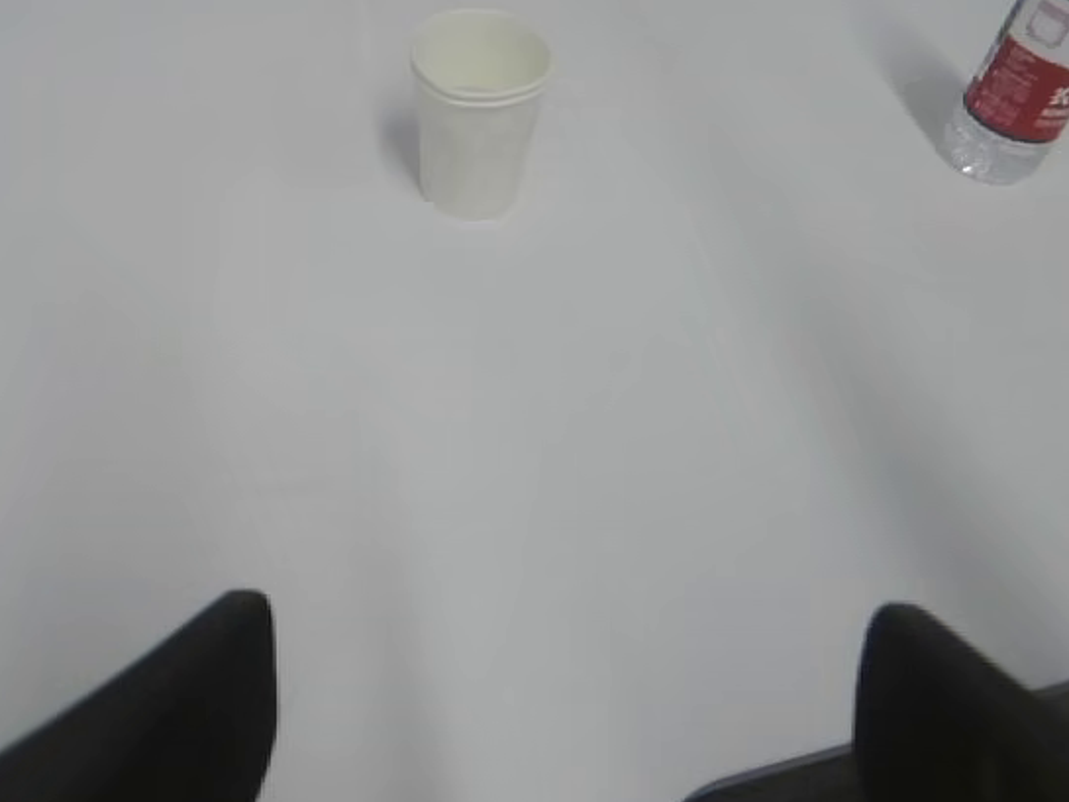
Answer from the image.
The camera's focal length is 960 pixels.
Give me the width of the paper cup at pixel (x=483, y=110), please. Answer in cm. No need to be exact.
6 cm

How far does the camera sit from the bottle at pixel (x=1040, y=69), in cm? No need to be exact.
52 cm

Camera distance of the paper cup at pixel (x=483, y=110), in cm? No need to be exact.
44 cm

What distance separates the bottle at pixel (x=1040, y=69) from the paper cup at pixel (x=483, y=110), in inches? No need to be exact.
12 in

